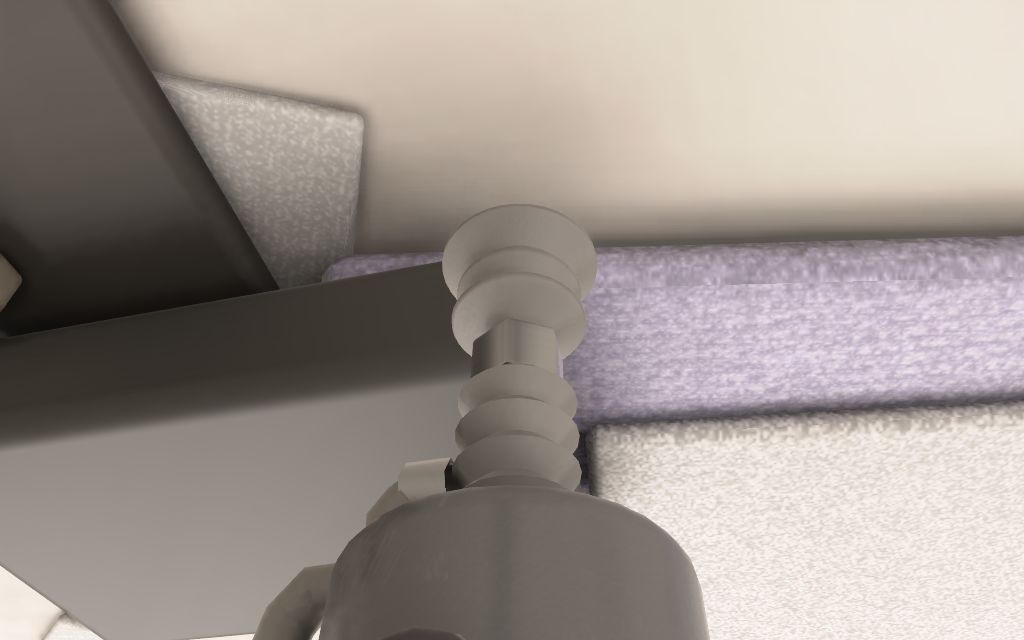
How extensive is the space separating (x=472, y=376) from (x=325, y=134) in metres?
0.203

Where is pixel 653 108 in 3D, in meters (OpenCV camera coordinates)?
(0.051, -0.077, 0.280)

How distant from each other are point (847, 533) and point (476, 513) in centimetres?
38.9

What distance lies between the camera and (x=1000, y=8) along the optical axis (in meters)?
0.253

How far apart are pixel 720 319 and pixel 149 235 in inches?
9.04

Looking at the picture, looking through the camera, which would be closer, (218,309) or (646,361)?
(218,309)

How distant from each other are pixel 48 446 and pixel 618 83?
0.796 ft

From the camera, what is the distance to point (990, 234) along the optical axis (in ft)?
1.042

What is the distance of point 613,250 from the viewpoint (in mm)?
314

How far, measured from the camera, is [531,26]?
0.852ft

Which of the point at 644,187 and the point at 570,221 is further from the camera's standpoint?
the point at 644,187

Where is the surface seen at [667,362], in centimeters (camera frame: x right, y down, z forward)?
(6.7, 1.8, 33.3)

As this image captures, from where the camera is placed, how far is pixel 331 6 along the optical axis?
25.6 cm

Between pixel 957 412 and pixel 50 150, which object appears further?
pixel 957 412

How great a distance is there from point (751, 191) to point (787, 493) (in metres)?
0.160

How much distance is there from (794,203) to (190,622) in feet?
1.116

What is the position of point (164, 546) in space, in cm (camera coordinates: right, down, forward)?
(-14.7, 9.6, 32.7)

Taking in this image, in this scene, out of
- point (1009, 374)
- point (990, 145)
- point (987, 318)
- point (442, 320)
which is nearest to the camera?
point (442, 320)

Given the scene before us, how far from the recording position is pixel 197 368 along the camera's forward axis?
0.271 m

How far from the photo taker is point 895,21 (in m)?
0.257

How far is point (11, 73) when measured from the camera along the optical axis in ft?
0.837

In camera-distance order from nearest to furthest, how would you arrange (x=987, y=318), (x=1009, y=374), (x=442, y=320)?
(x=442, y=320) < (x=987, y=318) < (x=1009, y=374)

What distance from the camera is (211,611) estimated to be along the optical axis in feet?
1.210
